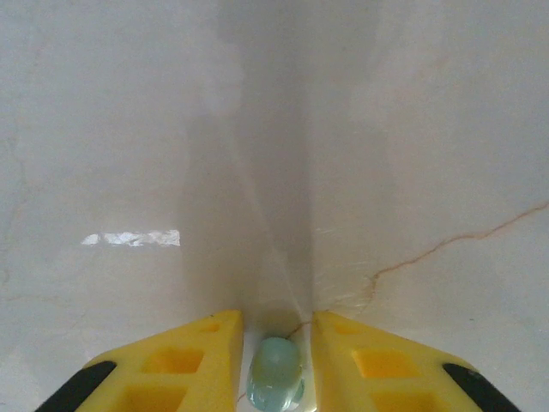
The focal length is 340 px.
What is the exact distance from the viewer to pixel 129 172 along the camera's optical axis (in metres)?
0.08

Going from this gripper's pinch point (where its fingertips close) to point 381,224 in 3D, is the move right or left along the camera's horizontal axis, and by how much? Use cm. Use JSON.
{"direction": "right", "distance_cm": 2.4}

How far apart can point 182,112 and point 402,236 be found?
57mm

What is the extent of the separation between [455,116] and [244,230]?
5.2cm

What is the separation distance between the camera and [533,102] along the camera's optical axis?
65mm

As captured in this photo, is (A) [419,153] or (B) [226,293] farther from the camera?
(B) [226,293]

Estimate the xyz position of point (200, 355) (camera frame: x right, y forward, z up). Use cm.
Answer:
(-1.5, 6.9, -3.1)

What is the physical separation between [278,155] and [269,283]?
3.5 cm

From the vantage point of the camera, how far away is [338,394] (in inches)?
2.38

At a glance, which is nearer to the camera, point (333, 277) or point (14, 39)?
point (14, 39)

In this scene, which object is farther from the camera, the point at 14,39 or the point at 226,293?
the point at 226,293

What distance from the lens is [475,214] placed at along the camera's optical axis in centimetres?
7.6

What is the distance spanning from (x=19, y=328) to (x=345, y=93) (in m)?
0.11

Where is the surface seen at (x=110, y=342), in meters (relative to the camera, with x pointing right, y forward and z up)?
(-0.050, 0.102, -0.041)

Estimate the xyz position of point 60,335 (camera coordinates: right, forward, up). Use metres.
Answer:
(-0.065, 0.102, -0.039)

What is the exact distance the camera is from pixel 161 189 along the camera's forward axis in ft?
0.25

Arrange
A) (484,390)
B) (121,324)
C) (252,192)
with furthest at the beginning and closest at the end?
(121,324), (252,192), (484,390)

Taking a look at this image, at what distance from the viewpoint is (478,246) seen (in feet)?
0.26

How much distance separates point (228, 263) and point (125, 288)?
0.03 meters

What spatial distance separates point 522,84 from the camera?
0.209 ft

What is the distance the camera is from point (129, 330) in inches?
3.91

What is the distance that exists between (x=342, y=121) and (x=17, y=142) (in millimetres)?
71

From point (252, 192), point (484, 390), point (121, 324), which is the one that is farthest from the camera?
point (121, 324)

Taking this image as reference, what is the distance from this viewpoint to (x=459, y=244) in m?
0.08

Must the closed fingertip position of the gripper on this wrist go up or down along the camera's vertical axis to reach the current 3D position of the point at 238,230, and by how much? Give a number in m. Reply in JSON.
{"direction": "up", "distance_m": 0.028}

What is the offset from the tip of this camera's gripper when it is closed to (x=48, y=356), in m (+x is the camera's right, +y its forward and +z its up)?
(-0.073, 0.013, -0.014)

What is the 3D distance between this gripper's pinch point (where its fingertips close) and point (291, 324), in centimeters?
0.4
